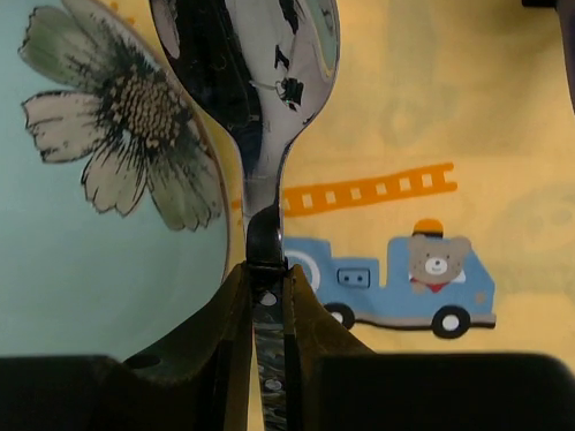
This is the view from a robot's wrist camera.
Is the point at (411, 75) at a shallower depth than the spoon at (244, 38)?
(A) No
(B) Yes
(A)
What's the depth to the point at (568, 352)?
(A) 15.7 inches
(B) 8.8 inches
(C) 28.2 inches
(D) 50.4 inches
(B)
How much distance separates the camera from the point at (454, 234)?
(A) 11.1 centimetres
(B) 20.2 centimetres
(B)
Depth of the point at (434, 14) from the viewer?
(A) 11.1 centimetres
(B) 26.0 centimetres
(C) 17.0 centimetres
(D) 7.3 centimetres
(C)
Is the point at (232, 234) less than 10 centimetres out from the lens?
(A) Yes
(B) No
(B)
